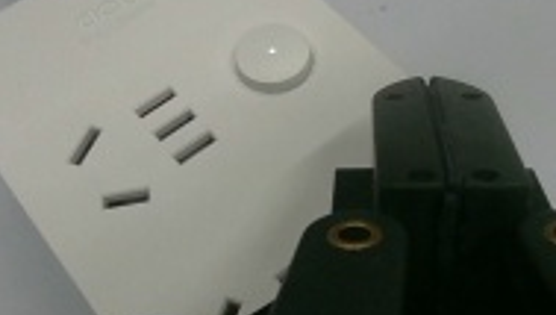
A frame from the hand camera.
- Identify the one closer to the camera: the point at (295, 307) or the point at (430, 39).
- That would be the point at (295, 307).
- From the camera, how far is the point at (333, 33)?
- I'd say 125 mm.
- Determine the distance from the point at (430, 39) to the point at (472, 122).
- About 72 mm apart.
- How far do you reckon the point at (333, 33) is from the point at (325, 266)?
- It's about 66 mm.
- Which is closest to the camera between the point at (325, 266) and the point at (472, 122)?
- Looks like the point at (325, 266).
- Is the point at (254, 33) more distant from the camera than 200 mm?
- no
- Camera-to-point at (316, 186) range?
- 109 mm from the camera.
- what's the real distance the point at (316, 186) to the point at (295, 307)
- Roughly 45 mm in a straight line.
